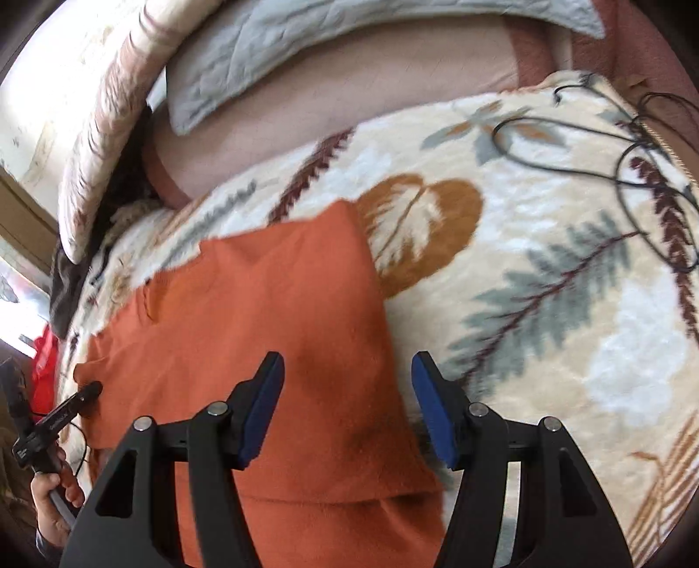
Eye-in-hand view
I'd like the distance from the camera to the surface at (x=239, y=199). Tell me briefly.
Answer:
From where the picture was taken, the surface at (x=239, y=199) is about 32.4 cm away.
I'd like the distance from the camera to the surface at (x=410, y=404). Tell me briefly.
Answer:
From where the picture was taken, the surface at (x=410, y=404) is about 14.6 cm away.
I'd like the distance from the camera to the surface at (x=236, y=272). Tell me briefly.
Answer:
From where the picture was taken, the surface at (x=236, y=272) is about 22.9 cm away.
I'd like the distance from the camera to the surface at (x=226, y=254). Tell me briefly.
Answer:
From where the picture was taken, the surface at (x=226, y=254) is about 24.6 cm away.
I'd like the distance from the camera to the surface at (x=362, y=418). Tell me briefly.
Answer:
From where the picture was taken, the surface at (x=362, y=418) is about 13.2 cm away.
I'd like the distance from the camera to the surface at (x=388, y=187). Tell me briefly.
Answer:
From where the picture was taken, the surface at (x=388, y=187) is about 23.2 cm away.
